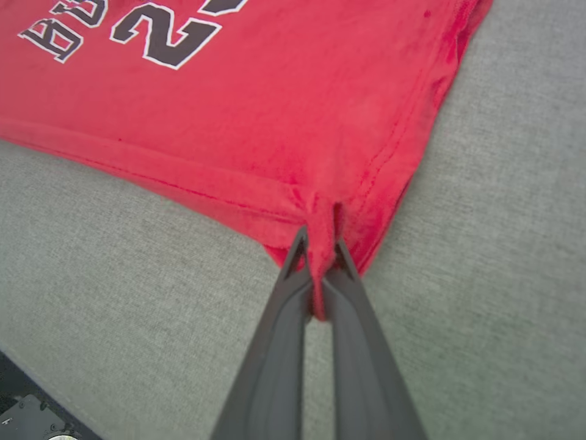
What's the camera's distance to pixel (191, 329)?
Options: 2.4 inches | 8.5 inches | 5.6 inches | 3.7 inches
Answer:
5.6 inches
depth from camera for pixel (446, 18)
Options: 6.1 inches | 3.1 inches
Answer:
6.1 inches
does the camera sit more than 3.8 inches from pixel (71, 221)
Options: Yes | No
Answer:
Yes
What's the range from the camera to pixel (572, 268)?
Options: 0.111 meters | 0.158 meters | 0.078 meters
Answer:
0.111 meters
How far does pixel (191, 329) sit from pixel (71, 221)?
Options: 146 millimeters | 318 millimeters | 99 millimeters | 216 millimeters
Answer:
99 millimeters
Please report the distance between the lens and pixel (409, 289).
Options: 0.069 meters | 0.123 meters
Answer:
0.123 meters
